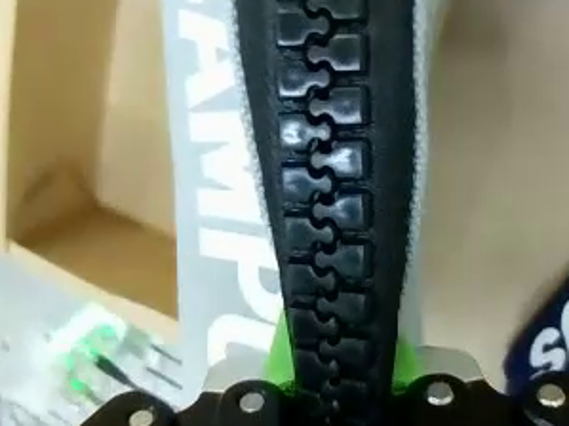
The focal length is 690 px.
| measured depth of the surface at column 372, row 12 | 9 cm |
| range the surface at column 491, row 345 to the surface at column 141, row 187 | 22 cm |
| closer one (the surface at column 276, row 61, the surface at column 141, row 187) | the surface at column 276, row 61 |
